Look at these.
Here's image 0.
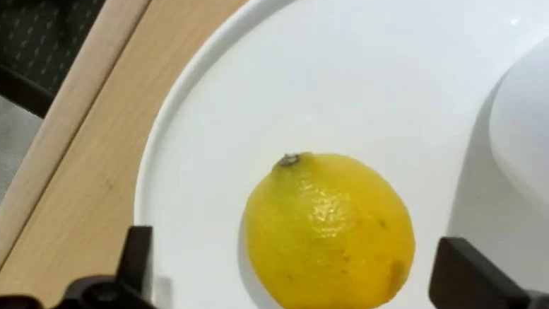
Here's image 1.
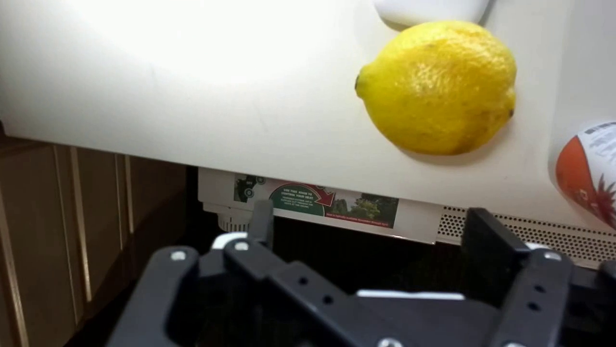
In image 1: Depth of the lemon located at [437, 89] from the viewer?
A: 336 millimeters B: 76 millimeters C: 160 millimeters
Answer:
C
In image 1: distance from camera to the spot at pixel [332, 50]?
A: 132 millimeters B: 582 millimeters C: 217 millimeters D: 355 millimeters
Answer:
C
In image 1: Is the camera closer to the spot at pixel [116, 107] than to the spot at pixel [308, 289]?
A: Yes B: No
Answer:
B
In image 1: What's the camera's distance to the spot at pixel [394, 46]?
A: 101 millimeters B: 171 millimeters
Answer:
B
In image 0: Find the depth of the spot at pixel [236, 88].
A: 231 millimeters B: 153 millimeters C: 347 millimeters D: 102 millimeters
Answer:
A
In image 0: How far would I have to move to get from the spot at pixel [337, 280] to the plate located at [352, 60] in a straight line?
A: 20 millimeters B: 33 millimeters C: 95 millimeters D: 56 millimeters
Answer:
C
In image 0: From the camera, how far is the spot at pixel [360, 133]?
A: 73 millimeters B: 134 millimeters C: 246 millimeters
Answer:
C
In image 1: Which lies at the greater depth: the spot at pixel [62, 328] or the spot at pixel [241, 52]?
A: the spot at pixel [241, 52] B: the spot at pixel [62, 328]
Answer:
B
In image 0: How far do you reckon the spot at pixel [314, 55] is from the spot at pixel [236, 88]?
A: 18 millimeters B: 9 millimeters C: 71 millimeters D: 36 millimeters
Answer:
D
